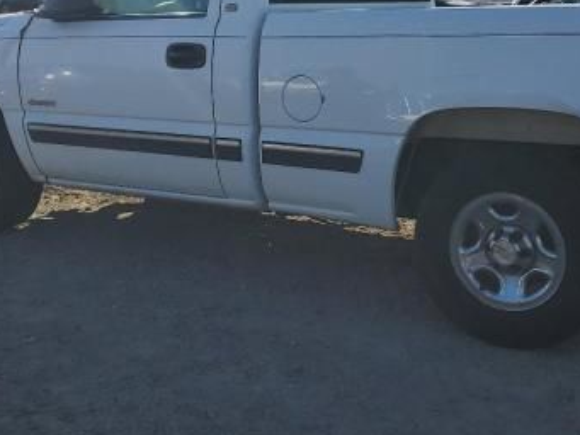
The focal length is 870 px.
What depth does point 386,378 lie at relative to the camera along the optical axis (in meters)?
3.56

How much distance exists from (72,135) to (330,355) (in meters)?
2.12

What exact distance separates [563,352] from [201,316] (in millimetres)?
1691

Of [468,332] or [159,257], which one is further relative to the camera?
[159,257]

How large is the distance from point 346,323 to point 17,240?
8.05 ft

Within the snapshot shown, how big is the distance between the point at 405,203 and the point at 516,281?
0.70 metres

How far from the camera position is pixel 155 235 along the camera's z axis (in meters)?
5.65

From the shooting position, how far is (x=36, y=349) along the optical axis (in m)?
3.94

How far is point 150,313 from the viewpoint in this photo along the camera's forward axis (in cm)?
433

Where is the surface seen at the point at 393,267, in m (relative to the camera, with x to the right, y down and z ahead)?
(0.59, 0.28, 4.93)

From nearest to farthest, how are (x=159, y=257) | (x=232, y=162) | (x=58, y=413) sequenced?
(x=58, y=413)
(x=232, y=162)
(x=159, y=257)

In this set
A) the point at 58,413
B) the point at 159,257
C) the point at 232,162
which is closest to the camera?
the point at 58,413

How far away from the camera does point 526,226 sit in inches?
142

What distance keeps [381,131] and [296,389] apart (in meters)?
1.17

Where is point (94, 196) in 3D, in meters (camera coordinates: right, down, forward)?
(-1.47, -0.17, 6.78)

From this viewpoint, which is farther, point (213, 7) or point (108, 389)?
point (213, 7)

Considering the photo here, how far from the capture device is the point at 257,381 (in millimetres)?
3564

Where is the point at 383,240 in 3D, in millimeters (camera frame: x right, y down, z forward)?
(594, 145, 5523)

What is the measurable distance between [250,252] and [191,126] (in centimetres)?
107

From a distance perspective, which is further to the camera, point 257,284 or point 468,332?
point 257,284

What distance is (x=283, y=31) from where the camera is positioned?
4.03 m

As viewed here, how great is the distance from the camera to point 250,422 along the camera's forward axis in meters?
3.25

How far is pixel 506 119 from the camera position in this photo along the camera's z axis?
11.8 feet
